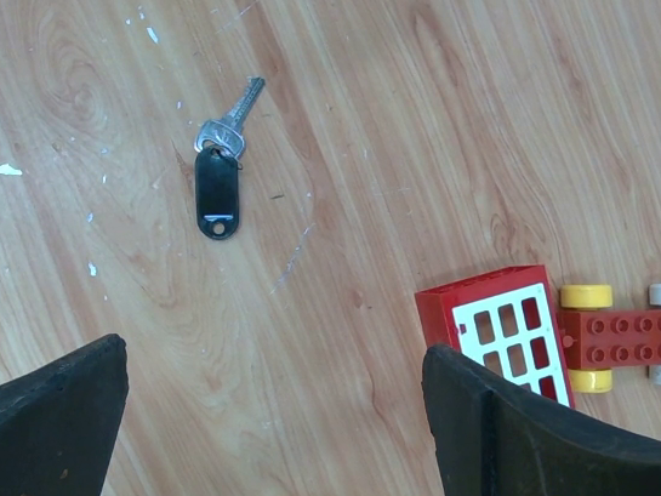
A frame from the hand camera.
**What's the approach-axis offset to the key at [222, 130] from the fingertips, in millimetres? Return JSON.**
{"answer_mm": 157}

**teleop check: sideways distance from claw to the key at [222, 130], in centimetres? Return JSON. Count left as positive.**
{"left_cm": 3.2}

